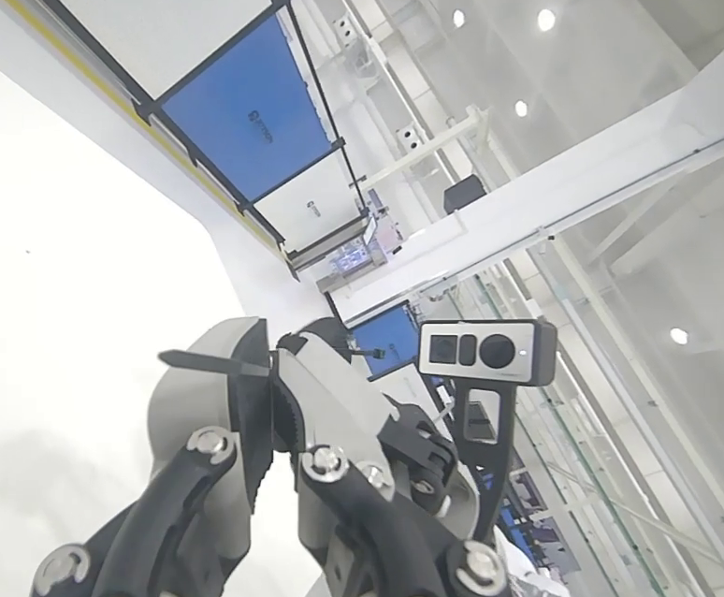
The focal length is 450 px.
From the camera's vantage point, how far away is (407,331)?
4155mm

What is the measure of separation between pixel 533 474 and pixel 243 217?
476.2cm

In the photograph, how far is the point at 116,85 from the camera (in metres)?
2.125

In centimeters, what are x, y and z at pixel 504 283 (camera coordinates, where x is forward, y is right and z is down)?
(562.5, 165.1, -15.1)

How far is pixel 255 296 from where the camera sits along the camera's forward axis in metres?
2.758

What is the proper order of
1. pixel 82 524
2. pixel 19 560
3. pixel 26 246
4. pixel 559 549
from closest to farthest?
pixel 19 560 → pixel 82 524 → pixel 26 246 → pixel 559 549

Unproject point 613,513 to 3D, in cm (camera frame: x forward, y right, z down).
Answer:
(542.9, 290.9, 256.3)

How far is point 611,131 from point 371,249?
190.4 centimetres

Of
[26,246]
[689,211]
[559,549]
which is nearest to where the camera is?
[26,246]

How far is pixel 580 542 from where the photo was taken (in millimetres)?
5432

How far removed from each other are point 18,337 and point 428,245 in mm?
3853

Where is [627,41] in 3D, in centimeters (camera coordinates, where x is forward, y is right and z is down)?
(418.5, 206.7, -205.1)

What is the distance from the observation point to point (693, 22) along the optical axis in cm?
379.5

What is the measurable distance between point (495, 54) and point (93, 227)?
5931 millimetres

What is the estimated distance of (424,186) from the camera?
5.698 metres

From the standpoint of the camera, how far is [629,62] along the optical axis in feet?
13.878

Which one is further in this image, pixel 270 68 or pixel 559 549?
pixel 559 549

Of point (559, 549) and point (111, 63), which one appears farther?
point (559, 549)

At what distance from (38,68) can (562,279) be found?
17.160ft

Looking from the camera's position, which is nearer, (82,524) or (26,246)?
(82,524)

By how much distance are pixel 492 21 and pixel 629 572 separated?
6.414m

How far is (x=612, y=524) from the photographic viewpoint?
17.759 ft

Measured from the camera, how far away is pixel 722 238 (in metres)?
4.223
